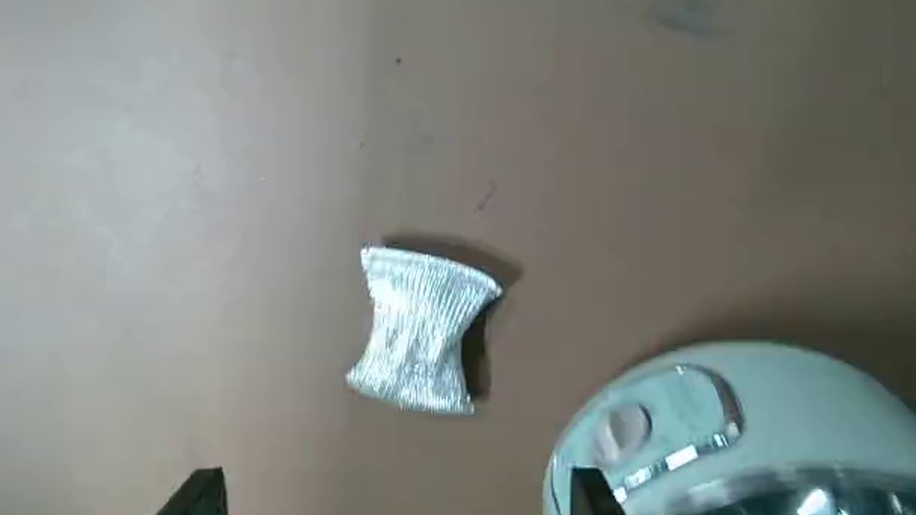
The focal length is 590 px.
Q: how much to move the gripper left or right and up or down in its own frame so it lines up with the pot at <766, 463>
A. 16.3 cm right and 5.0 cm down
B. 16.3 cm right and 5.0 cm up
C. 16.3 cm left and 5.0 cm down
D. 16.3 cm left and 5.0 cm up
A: A. 16.3 cm right and 5.0 cm down
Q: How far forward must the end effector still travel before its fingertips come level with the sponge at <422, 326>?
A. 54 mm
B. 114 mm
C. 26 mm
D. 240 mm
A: D. 240 mm
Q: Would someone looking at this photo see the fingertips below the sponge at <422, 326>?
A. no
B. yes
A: B. yes
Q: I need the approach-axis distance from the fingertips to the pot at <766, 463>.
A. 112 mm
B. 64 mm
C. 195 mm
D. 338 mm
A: A. 112 mm
